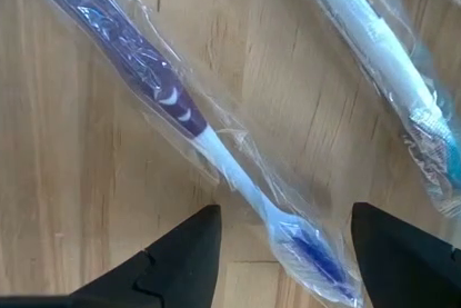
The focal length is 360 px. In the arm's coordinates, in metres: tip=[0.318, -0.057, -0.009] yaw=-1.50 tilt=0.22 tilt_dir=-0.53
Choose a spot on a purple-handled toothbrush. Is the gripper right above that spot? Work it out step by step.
Purple-handled toothbrush: pixel (146, 70)
Going straight down, the gripper lands at: (293, 216)
Error right in the picture ≈ -0.040 m
Error up in the picture ≈ 0.043 m
Picture right, in the arm's axes = (cos(yaw), sin(yaw)) = (cos(-1.50), sin(-1.50)) = (0.071, -0.997)
Picture up, in the arm's axes = (-sin(yaw), cos(yaw)) = (0.997, 0.071)
Move = error right × picture right + error up × picture up = -0.040 × (0.071, -0.997) + 0.043 × (0.997, 0.071) = (0.040, 0.043) m
Goal = tip + move = (0.318, -0.057) + (0.040, 0.043) = (0.358, -0.014) m
Distance to move = √(0.040² + 0.043²) = 0.059 m
Lined up (within 0.02 m)? 0.059 ≥ 0.02, so no
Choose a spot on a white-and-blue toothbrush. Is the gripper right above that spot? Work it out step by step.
White-and-blue toothbrush: pixel (384, 55)
Going straight down, the gripper lands at: (293, 216)
Error right in the picture ≈ 0.022 m
Error up in the picture ≈ 0.047 m
Picture right, in the arm's axes = (cos(yaw), sin(yaw)) = (cos(-1.50), sin(-1.50)) = (0.071, -0.997)
Picture up, in the arm's axes = (-sin(yaw), cos(yaw)) = (0.997, 0.071)
Move = error right × picture right + error up × picture up = 0.022 × (0.071, -0.997) + 0.047 × (0.997, 0.071) = (0.048, -0.019) m
Goal = tip + move = (0.318, -0.057) + (0.048, -0.019) = (0.366, -0.076) m
Distance to move = √(0.048² + (-0.019)²) = 0.052 m
Lined up (within 0.02 m)? 0.052 ≥ 0.02, so no
